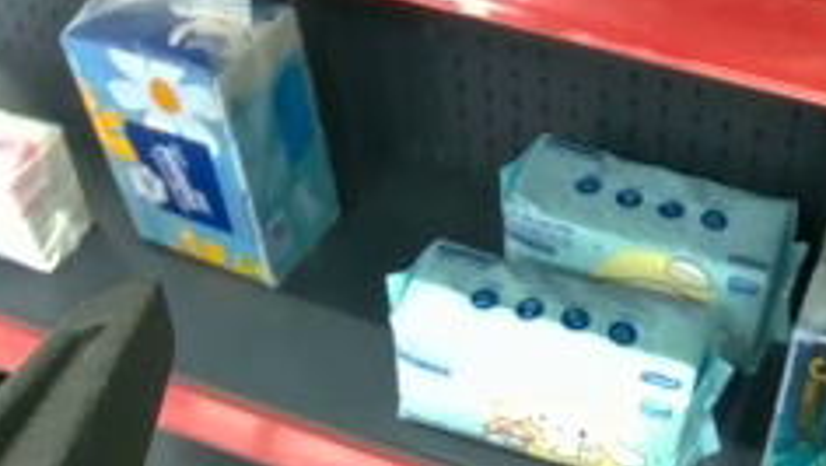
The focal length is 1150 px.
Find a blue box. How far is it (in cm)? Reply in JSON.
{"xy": [194, 82], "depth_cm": 72.9}
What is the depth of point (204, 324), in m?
0.83
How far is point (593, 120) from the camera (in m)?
0.85
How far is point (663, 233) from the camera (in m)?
0.76
